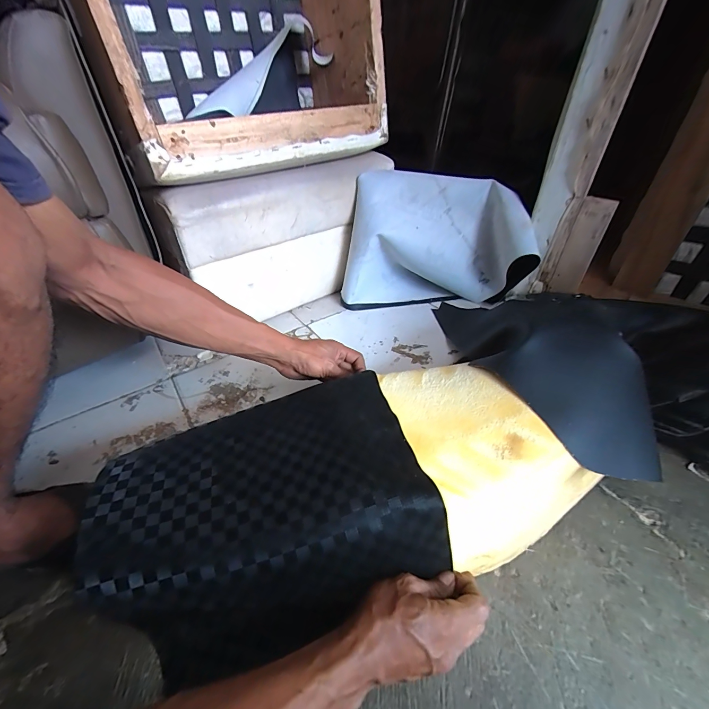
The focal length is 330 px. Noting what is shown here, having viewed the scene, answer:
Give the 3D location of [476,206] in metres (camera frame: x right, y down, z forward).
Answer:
(0.272, -0.332, 0.747)

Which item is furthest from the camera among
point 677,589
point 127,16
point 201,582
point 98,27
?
point 127,16

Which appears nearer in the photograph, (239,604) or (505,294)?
(239,604)

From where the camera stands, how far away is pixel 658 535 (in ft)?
1.38

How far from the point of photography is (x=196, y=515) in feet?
1.06

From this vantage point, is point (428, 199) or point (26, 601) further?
point (428, 199)

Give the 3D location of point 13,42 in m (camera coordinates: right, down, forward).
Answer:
(-0.439, -0.401, 0.430)

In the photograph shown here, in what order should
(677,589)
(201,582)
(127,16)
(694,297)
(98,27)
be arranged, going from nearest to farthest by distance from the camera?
(201,582) < (677,589) < (98,27) < (127,16) < (694,297)

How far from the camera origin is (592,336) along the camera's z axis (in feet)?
1.49

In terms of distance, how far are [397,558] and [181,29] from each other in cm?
96.3

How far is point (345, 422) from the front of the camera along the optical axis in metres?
0.40

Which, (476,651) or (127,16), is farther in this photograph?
(127,16)

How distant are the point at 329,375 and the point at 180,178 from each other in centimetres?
40.7

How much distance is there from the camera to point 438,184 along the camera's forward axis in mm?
737

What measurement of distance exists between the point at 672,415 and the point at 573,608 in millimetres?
384

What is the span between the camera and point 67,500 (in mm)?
413

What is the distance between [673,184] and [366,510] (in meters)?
0.95

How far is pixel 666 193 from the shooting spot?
0.74 m

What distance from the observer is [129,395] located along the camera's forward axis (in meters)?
0.62

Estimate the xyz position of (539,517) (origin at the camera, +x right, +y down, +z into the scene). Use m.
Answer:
(0.217, 0.191, 0.393)

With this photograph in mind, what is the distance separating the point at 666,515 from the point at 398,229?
63.9 centimetres

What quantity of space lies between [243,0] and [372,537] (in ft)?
3.25

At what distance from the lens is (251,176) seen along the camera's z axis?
0.62 m
